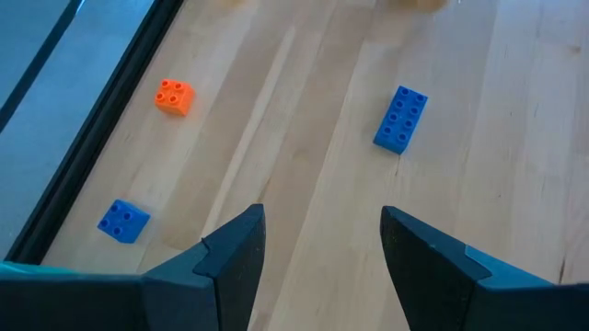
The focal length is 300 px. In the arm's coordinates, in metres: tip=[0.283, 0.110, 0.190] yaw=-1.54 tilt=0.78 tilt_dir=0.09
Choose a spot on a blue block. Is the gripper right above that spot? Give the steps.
Blue block: pixel (408, 105)
Going straight down, the gripper lands at: (320, 271)
Gap right in the picture ≈ 0.095 m
Gap up in the picture ≈ 0.159 m
Picture right, in the arm's axes = (cos(yaw), sin(yaw)) = (cos(-1.54), sin(-1.54)) = (0.031, -1.000)
Picture up, in the arm's axes = (-sin(yaw), cos(yaw)) = (1.000, 0.031)
Move = gap right × picture right + gap up × picture up = 0.095 × (0.031, -1.000) + 0.159 × (1.000, 0.031) = (0.162, -0.090) m
Target = tip + move = (0.283, 0.110) + (0.162, -0.090) = (0.445, 0.020) m
Distance to move = √(0.162² + (-0.090)²) = 0.185 m
Lined up (within 0.02 m)? 0.185 ≥ 0.02, so no
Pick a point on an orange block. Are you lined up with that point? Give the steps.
Orange block: pixel (175, 96)
Going straight down, the gripper lands at: (320, 271)
Gap right in the picture ≈ -0.154 m
Gap up in the picture ≈ 0.181 m
Picture right, in the arm's axes = (cos(yaw), sin(yaw)) = (cos(-1.54), sin(-1.54)) = (0.031, -1.000)
Picture up, in the arm's axes = (-sin(yaw), cos(yaw)) = (1.000, 0.031)
Move = gap right × picture right + gap up × picture up = -0.154 × (0.031, -1.000) + 0.181 × (1.000, 0.031) = (0.176, 0.160) m
Target = tip + move = (0.283, 0.110) + (0.176, 0.160) = (0.459, 0.270) m
Distance to move = √(0.176² + 0.160²) = 0.238 m
Lined up (within 0.02 m)? 0.238 ≥ 0.02, so no
